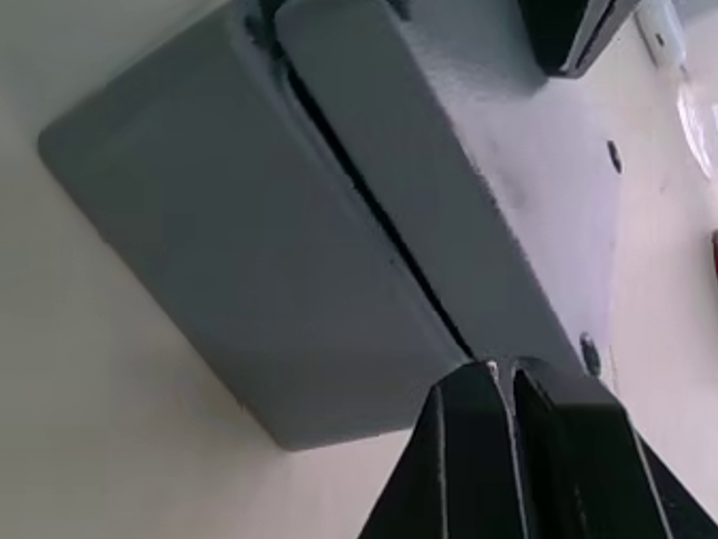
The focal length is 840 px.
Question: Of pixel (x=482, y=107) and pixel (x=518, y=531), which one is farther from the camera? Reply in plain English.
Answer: I think pixel (x=482, y=107).

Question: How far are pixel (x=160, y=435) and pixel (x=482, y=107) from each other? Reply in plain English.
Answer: Roughly 71 mm.

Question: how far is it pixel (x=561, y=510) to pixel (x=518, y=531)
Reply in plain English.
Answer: Somewhere around 5 mm.

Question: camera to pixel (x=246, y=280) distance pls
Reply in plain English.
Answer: It's 131 mm away.

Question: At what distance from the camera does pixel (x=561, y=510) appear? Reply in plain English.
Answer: The camera is 66 mm from pixel (x=561, y=510).

